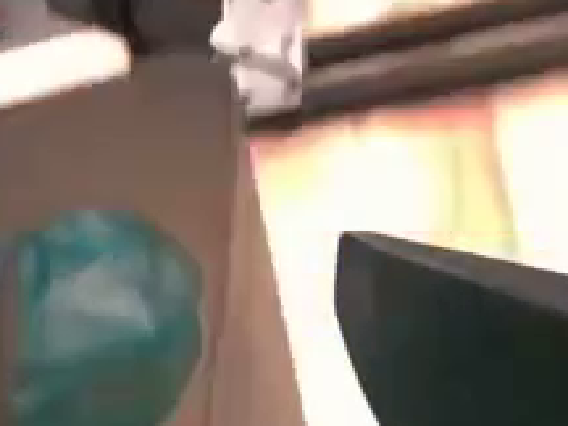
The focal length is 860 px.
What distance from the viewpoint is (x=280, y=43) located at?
1.900ft

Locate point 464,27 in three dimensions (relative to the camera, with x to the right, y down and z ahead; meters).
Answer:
(0.117, -0.125, 0.596)

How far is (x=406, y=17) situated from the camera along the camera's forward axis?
617 mm

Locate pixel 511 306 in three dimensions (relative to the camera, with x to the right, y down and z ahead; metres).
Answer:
(0.019, 0.008, 0.081)

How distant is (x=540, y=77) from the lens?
56.3cm

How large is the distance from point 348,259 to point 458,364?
26mm

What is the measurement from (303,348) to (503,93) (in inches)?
8.43

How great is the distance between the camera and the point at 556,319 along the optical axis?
7.7 centimetres

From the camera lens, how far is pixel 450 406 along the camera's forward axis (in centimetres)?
8.3

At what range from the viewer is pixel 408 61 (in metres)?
0.590

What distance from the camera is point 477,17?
1.955 ft

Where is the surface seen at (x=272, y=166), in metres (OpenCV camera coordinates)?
(-0.010, -0.031, 0.568)

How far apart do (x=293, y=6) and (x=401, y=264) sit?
1.782 feet

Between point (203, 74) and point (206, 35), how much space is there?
0.309 meters

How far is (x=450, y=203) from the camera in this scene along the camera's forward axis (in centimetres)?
51.0

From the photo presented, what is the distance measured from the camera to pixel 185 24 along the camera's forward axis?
1.725 feet
